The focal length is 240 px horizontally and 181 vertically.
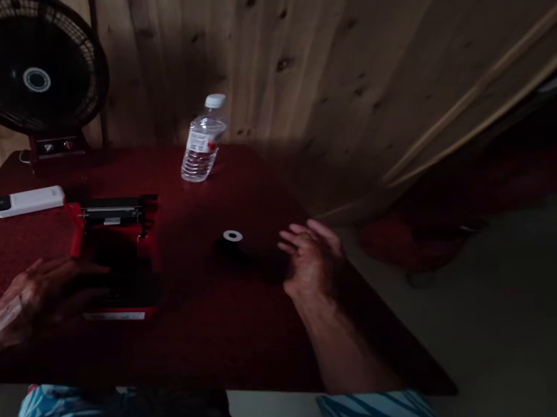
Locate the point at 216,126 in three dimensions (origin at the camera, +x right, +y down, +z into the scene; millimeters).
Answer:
(-98, -207, 489)

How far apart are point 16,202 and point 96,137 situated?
0.473 meters

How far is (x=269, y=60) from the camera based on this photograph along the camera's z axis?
2.722 ft

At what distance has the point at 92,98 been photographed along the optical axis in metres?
0.458

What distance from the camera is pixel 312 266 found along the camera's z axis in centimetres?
37.2

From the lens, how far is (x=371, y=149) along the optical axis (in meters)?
1.328

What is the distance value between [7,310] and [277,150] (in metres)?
1.063

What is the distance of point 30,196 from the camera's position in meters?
0.324

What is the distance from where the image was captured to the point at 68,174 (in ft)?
1.479

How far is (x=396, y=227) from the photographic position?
1.661 m

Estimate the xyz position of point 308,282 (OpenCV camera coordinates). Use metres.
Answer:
(0.036, 0.123, 0.371)

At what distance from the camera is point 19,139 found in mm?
545

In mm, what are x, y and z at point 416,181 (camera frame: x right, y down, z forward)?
(528, -150, 1651)

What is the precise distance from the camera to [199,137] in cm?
48.4

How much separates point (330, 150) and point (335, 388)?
3.466 ft

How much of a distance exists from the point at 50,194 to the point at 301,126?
0.925m

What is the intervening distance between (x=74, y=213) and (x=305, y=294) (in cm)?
32.2
